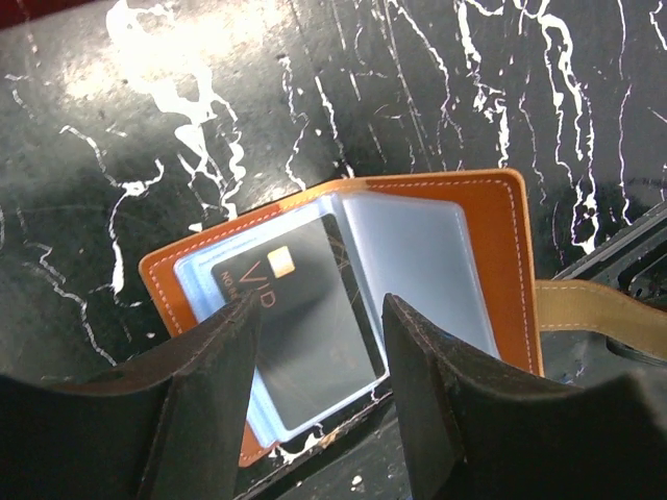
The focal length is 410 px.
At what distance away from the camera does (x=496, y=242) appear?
0.128 meters

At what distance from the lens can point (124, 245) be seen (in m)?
0.147

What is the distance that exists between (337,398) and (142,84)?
151mm

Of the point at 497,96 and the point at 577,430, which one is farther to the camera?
the point at 497,96

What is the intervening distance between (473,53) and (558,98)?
6.2cm

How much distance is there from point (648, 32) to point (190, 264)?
27.7cm

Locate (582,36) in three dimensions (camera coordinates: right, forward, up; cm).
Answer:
(13.3, 21.0, 11.3)

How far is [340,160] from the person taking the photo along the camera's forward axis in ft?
0.567

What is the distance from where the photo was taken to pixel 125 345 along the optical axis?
15.6 centimetres

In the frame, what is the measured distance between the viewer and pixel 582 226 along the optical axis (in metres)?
0.247

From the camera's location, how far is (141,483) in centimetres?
6.1

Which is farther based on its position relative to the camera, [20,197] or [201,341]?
[20,197]

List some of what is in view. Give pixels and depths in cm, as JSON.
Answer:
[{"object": "black credit card", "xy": [297, 313], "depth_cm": 17.1}]

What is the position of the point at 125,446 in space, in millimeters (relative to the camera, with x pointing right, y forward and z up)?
(-27, 55, -26)

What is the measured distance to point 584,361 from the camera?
0.285 meters

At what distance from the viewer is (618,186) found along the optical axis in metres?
0.252

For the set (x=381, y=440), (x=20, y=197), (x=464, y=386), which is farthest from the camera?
(x=381, y=440)

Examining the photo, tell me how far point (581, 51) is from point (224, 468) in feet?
0.825
